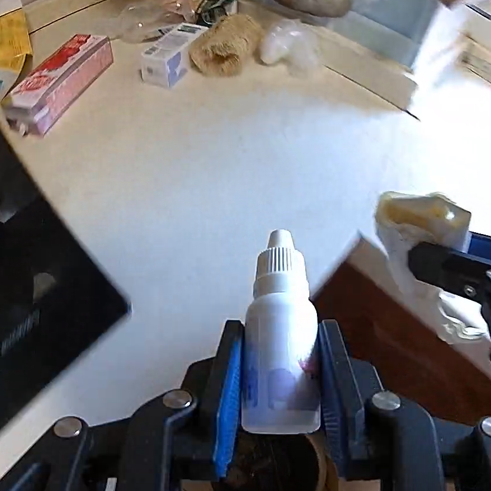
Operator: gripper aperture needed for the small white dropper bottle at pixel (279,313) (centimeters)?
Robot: roughly 2.3 cm
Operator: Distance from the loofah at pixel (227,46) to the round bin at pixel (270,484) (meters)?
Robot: Roughly 0.904 m in a straight line.
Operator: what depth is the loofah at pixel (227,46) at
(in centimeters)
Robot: It's about 32.8 cm away.
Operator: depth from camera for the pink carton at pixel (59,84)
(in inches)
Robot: 11.2 in from the camera.
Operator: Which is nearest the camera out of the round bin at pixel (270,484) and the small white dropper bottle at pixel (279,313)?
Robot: The small white dropper bottle is nearer.
